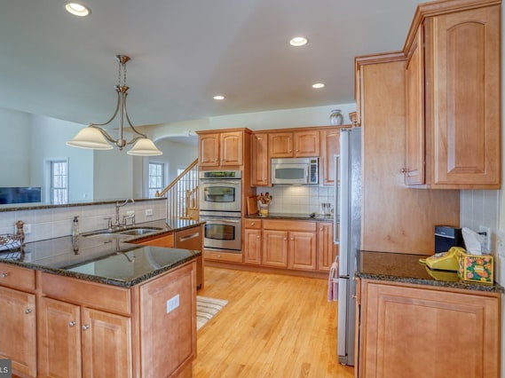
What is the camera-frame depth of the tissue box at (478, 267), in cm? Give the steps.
Opposite edges: (458, 267), (494, 267)
True size across the line of sight ≈ 18.1 cm
Size in the image = 494 - 458 = 36 px
Focal length ≈ 280 px
Distance from the camera = focal length * true size / size in the image = 280 * 18.1 / 36 = 140.8 cm
